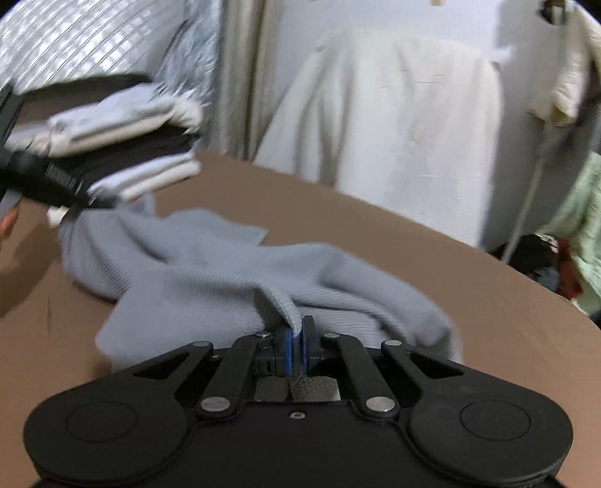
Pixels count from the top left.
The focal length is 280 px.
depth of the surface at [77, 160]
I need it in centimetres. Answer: 39.3
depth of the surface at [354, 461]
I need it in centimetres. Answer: 4.0
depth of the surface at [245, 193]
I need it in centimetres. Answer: 55.9
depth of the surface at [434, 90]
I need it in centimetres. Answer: 61.5
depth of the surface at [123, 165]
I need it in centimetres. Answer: 47.9
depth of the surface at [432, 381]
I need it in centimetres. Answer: 6.2
